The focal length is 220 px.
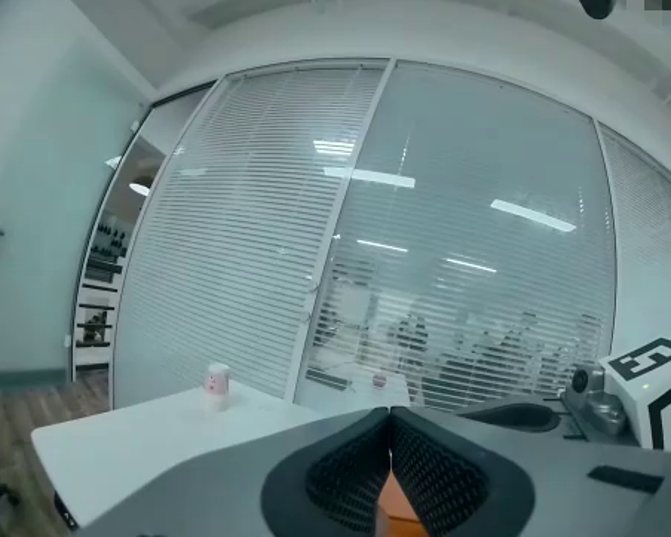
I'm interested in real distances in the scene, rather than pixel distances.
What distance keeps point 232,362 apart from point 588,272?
1.344m

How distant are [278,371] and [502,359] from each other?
2.367 ft

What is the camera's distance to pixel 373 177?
31.07 inches

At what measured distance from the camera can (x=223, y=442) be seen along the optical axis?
366 mm

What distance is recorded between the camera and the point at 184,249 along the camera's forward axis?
935 millimetres

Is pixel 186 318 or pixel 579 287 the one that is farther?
pixel 186 318

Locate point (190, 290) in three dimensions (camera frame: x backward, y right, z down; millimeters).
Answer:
(-871, -595, 72)

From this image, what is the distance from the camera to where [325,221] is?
0.782m

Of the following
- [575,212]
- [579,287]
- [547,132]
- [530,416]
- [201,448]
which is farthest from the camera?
[547,132]

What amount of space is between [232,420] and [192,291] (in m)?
0.589

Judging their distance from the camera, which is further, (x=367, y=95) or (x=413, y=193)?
(x=367, y=95)

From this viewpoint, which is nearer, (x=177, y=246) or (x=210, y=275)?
(x=210, y=275)

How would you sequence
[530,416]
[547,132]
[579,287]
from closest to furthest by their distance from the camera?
[530,416] < [579,287] < [547,132]

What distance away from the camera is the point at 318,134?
0.920 metres

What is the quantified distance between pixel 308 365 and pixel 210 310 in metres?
0.444

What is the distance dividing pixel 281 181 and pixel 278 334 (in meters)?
0.583

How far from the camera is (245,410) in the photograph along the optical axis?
20.56 inches

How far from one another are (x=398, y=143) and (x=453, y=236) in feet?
1.428

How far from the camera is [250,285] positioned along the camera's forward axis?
0.798 metres

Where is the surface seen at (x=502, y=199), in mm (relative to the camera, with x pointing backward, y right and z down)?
(-653, 574, -268)

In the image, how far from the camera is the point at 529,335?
1.699 feet

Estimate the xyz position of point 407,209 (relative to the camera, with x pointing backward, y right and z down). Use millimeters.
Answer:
(-725, 236, -203)

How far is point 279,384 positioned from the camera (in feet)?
2.203
